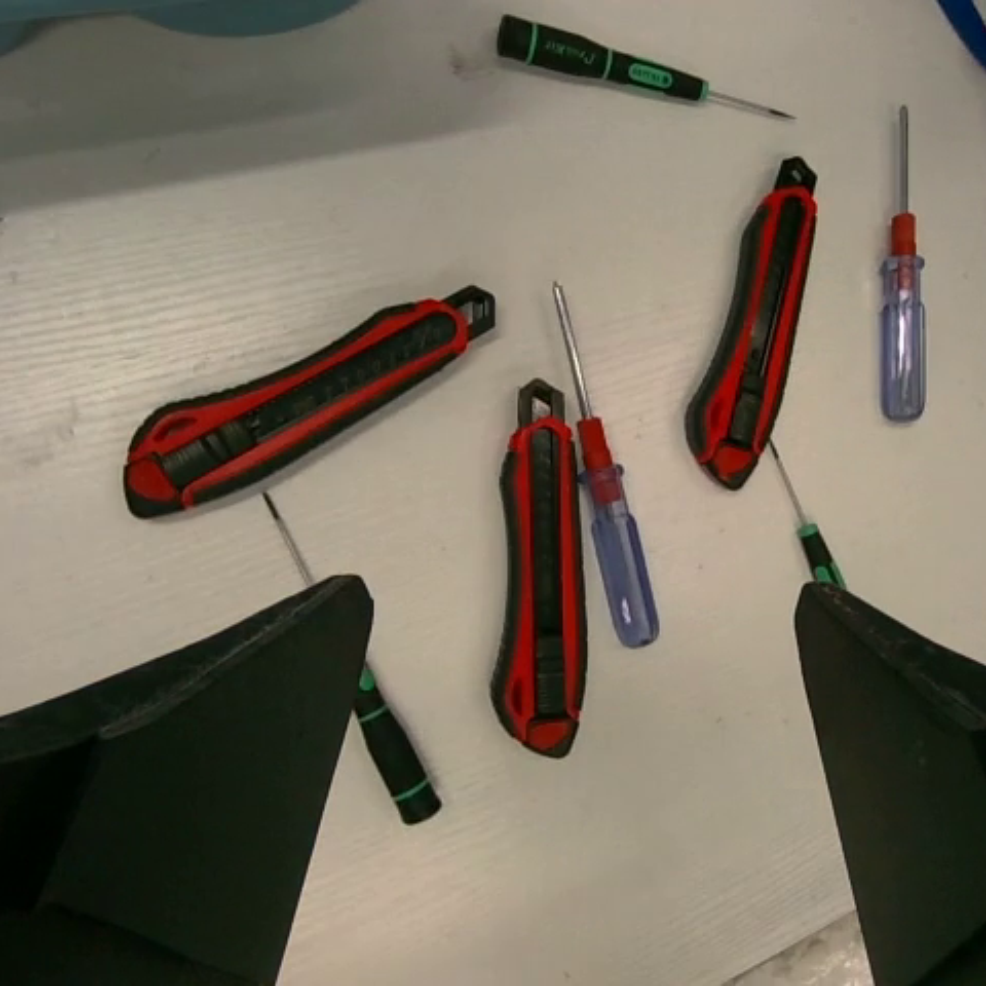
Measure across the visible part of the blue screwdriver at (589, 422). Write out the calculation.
Real span: about 16.3 cm
Edges: (558, 285), (641, 646)
Apparent span = sqrt((641 - 558)^2 + (646 - 285)^2) = 370 px
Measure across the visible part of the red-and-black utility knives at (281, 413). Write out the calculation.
Real span: about 15.4 cm
Edges: (124, 483), (494, 319)
Apparent span = sqrt((494 - 124)^2 + (483 - 319)^2) = 405 px
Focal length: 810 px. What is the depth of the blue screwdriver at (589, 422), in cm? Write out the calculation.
Distance = focal length * real span / apparent span = 810 * 16.3 / 370 = 35.7 cm
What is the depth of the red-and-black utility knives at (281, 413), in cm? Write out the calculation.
Distance = focal length * real span / apparent span = 810 * 15.4 / 405 = 30.8 cm
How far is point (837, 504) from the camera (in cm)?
39.7
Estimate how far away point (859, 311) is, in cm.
40.1
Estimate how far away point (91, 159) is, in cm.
30.2
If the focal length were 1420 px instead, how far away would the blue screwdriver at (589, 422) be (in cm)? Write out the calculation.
Distance = focal length * real span / apparent span = 1420 * 16.3 / 370 = 62.6 cm
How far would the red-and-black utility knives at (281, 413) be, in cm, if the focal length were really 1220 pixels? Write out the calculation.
Distance = focal length * real span / apparent span = 1220 * 15.4 / 405 = 46.4 cm
